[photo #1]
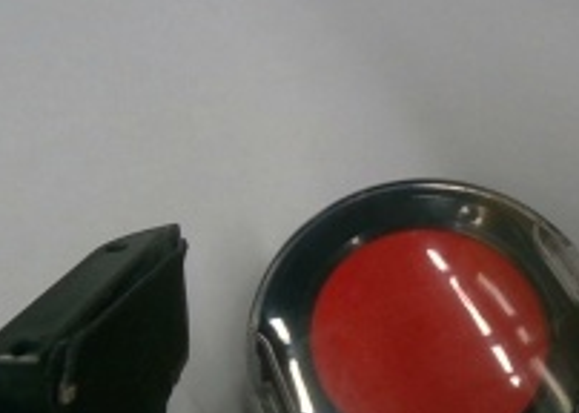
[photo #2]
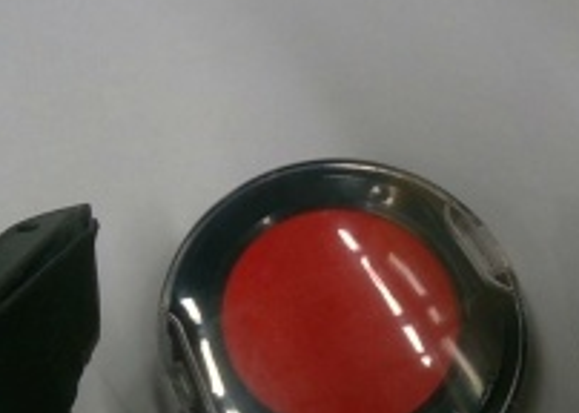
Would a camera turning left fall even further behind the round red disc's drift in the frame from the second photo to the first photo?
Yes

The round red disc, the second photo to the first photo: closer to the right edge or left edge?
Right edge

